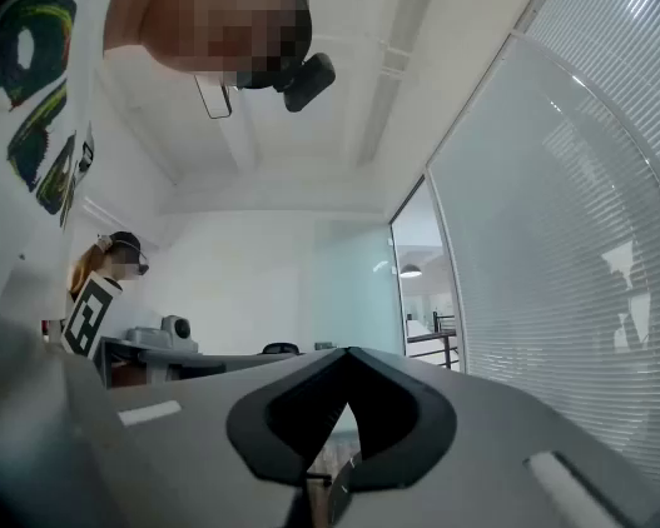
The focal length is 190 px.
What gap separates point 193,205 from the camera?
7.281 feet

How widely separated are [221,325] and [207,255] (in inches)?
31.69

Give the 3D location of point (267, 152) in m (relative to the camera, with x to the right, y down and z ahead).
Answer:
(-0.949, -1.622, 2.481)

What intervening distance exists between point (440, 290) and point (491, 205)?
6.627 ft

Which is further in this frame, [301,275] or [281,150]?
[281,150]

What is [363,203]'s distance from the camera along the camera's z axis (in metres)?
2.40

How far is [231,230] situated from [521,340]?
264.3 cm

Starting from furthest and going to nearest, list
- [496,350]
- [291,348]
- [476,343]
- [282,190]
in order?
[282,190] → [291,348] → [476,343] → [496,350]

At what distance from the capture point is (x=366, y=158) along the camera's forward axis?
2.61m

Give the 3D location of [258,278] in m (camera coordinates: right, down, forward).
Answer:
(-0.757, 0.154, 1.966)

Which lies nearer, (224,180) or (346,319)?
(346,319)

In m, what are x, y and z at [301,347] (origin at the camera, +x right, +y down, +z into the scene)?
(-0.290, 0.810, 1.772)

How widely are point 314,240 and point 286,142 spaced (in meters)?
1.53

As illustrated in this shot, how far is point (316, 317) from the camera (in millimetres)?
1874

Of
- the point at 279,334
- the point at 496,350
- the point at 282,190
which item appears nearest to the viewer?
the point at 496,350

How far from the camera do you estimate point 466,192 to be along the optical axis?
90.4 cm

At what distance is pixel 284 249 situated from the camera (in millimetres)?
2085

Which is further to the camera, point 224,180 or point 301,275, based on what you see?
point 224,180

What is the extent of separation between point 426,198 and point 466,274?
102.1 cm

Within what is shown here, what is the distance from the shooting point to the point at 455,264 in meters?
1.05

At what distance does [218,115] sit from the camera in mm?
1291

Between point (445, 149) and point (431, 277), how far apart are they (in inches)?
75.57

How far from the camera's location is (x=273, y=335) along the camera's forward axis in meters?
1.80
